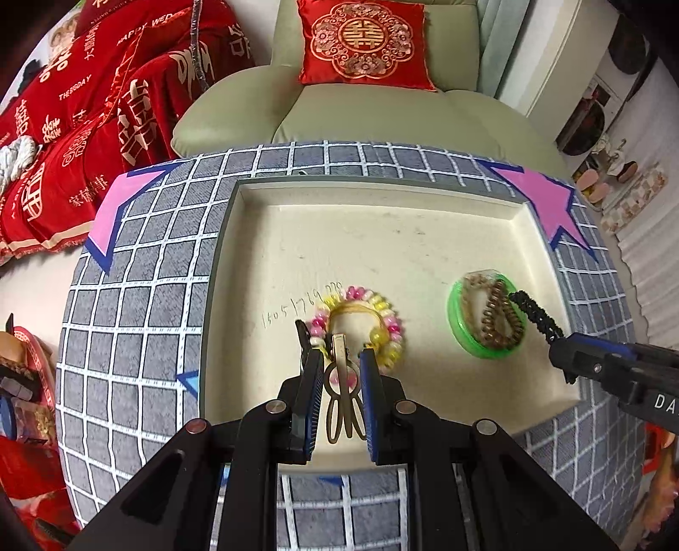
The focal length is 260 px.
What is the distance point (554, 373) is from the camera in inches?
6.94

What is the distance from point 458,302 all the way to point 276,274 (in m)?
0.138

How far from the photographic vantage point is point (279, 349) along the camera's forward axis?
6.77 inches

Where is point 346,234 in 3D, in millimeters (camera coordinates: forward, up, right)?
(215, 47, 3)

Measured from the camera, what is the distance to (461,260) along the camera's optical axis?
0.215 meters

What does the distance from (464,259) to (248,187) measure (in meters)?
0.199

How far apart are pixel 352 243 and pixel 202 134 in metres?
0.434

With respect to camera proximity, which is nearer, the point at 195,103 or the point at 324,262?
the point at 324,262

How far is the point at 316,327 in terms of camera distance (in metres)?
0.162

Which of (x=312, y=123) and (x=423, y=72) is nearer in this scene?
(x=312, y=123)

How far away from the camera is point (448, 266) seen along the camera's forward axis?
0.692ft

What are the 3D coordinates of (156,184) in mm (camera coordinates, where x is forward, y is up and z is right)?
(236, 126, -222)

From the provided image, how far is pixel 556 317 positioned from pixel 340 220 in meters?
0.223

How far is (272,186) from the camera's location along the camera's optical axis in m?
0.202

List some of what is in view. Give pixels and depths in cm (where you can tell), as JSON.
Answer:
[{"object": "cream rectangular tray", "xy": [381, 237], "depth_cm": 21.7}, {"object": "bronze metal hair clip", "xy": [343, 395]}]

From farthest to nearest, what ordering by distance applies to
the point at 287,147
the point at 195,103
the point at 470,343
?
the point at 195,103 > the point at 287,147 > the point at 470,343

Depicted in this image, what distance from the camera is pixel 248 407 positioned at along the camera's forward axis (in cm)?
15.4

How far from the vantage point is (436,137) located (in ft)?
1.501
